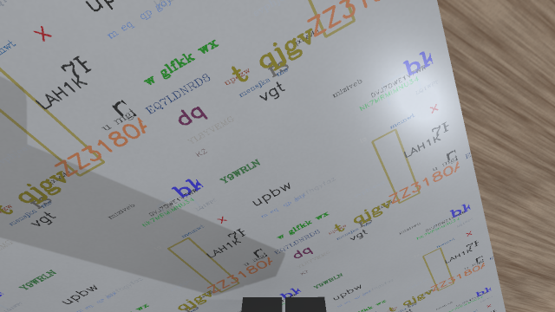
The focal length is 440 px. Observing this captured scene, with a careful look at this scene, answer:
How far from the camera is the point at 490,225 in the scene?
0.507ft

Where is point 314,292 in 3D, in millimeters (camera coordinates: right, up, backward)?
(13, -48, -155)

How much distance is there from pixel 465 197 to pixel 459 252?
0.031 metres

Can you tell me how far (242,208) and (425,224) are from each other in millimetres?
64

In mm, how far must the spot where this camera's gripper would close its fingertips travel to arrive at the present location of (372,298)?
46

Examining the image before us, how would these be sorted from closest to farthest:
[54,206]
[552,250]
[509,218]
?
[54,206] → [509,218] → [552,250]

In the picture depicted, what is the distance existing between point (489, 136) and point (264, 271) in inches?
3.11

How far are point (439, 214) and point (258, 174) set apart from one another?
66 millimetres

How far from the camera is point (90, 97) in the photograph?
8.9cm

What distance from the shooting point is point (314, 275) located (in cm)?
14.8

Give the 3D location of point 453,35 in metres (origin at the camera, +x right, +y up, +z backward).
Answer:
(0.040, 0.027, -0.100)

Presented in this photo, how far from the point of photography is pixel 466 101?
0.114 m

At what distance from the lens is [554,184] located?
148mm

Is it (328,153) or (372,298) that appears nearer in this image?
(328,153)

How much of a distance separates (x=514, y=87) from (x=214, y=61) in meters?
0.079

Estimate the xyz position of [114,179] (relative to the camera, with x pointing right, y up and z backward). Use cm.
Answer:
(-3.8, -0.6, -10.4)

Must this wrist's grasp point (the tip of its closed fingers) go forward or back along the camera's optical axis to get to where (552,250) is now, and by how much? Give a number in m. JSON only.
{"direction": "forward", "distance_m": 0.040}

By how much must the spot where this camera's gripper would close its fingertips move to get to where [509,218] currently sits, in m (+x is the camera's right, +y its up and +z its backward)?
(0.080, 0.027, -0.017)

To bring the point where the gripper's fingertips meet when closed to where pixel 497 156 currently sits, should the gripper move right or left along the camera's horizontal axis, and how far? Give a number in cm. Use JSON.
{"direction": "right", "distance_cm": 6.4}

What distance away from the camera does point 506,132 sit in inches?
4.93

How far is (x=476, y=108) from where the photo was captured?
0.117 meters

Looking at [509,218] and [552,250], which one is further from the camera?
[552,250]

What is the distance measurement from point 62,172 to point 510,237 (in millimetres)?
152

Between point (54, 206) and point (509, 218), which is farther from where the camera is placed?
point (509, 218)

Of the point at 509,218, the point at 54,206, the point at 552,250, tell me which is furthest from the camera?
the point at 552,250

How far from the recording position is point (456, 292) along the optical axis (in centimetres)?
18.0

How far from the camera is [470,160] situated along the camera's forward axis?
129 mm
